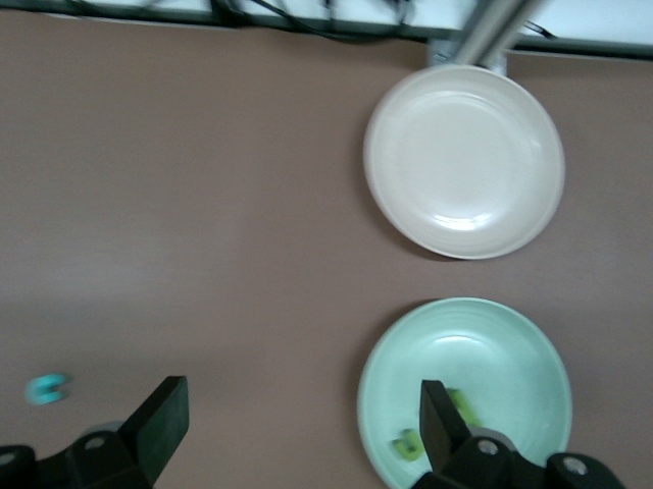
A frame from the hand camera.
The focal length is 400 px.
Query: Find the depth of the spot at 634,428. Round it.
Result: 39 cm.
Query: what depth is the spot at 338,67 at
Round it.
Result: 41 cm.
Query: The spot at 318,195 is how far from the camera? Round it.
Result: 39 cm.
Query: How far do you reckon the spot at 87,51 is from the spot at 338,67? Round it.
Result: 25 cm.
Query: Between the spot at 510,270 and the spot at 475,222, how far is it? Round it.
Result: 6 cm.
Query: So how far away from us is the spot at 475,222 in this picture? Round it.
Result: 40 cm.
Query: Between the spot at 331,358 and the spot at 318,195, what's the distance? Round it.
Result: 16 cm.
